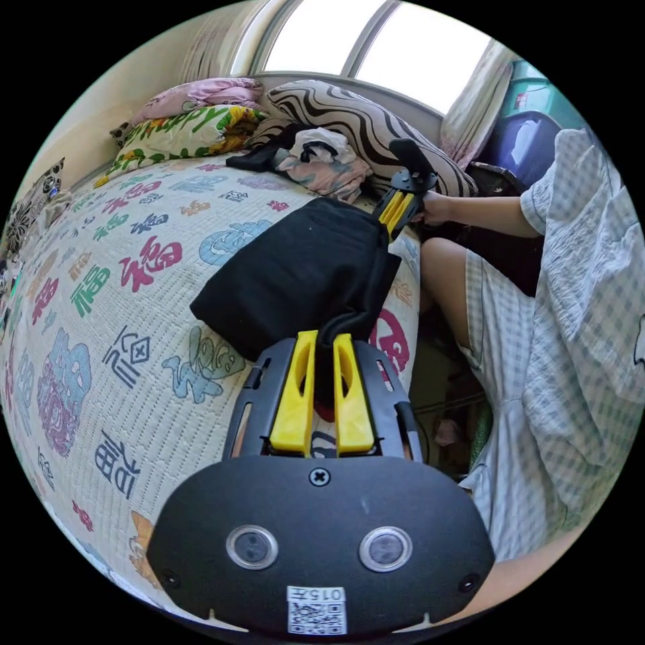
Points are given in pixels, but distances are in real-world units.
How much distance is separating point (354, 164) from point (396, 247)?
367 mm

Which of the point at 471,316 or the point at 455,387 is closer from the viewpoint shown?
the point at 471,316

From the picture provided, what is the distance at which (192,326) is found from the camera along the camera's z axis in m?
0.22

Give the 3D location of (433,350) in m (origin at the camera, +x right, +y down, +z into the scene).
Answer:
(0.703, 0.141, 1.112)

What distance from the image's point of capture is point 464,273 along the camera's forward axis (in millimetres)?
385

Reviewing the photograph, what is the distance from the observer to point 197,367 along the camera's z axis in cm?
19.6

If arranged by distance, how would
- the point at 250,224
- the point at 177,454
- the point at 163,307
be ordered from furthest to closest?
the point at 250,224 → the point at 163,307 → the point at 177,454

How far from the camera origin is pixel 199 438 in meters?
0.16

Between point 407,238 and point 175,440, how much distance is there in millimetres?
685

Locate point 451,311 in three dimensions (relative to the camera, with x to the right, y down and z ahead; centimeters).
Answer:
(32.8, -4.5, 42.5)

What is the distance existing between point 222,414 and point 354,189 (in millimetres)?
694

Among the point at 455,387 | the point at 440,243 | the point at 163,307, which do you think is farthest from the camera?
the point at 455,387

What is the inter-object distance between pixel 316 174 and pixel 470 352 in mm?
701

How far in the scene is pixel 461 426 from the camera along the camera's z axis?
0.73 meters

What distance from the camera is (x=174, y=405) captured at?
165mm

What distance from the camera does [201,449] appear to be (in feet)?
0.51

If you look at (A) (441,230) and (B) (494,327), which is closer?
(B) (494,327)

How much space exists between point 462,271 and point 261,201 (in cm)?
54.9

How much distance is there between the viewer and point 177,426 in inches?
6.16

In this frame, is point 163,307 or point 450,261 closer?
point 163,307

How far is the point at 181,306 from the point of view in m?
0.22

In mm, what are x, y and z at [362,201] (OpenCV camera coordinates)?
(137, -470, 596)

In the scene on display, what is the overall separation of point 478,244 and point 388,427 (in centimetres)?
77.3
